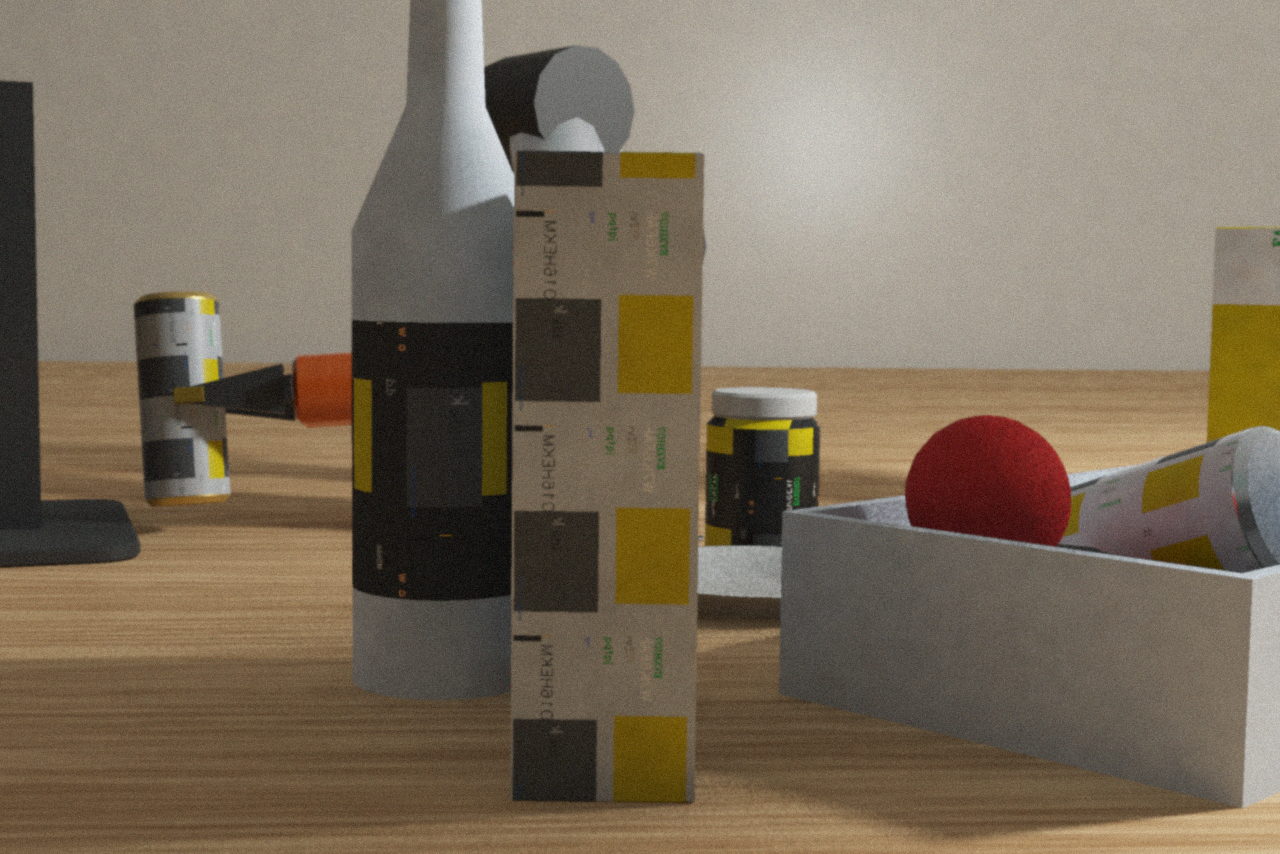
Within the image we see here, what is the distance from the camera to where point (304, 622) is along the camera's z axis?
825 millimetres

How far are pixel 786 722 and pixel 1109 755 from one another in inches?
4.87

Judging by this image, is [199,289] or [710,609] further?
[199,289]

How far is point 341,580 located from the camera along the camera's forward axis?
0.938 m

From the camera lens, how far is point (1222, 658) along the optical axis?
0.554 metres

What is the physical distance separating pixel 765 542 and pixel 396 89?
2275mm

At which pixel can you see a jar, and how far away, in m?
(759, 463), 0.986 m

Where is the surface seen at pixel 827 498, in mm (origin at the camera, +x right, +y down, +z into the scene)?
(144, 55, 1310)

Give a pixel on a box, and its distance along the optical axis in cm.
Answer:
[605,474], 53.9 cm

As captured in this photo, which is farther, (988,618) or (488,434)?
(488,434)

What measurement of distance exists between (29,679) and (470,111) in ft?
0.971

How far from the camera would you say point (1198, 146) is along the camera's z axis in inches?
126.69

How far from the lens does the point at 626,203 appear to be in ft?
1.745

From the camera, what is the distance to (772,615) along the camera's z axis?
2.784ft

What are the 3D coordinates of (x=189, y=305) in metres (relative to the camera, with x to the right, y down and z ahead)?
(-0.284, -0.077, 1.074)

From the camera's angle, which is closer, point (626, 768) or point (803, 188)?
point (626, 768)

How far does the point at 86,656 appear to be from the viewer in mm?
747

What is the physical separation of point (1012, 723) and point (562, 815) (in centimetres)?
17.8

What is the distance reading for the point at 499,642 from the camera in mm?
686
